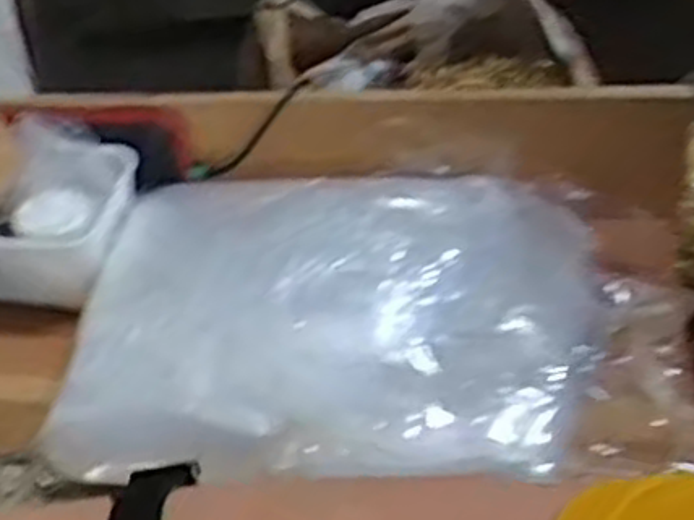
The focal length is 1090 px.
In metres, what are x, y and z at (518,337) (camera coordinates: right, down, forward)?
(0.080, 0.037, 0.517)

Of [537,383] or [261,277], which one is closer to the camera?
[537,383]

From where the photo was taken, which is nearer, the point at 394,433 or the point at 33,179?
the point at 394,433

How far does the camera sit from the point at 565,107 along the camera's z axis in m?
0.60

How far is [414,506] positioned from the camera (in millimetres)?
358

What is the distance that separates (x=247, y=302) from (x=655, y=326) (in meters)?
0.21

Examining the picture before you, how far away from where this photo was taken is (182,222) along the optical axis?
0.59 m

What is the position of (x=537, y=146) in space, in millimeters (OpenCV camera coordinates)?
(106, -63, 616)

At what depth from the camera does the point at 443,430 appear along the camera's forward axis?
1.628 ft

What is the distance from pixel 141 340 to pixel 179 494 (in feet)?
0.52

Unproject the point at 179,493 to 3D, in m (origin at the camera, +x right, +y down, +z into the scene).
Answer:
(-0.063, 0.087, 0.404)

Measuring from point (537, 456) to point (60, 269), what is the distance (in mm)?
282

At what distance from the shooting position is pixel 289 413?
51.4 centimetres

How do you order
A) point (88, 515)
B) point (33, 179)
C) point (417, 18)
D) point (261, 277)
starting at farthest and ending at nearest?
point (417, 18), point (33, 179), point (261, 277), point (88, 515)

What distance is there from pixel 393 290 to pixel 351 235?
42 millimetres

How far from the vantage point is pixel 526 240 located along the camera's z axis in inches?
21.77

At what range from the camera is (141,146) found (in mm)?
636

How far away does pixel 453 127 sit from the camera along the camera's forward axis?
60.8cm

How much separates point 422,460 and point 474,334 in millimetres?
65

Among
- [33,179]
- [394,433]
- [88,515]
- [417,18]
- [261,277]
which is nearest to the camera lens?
[88,515]

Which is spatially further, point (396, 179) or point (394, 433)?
point (396, 179)

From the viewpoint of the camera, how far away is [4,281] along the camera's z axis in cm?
61.6

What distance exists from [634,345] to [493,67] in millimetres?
499
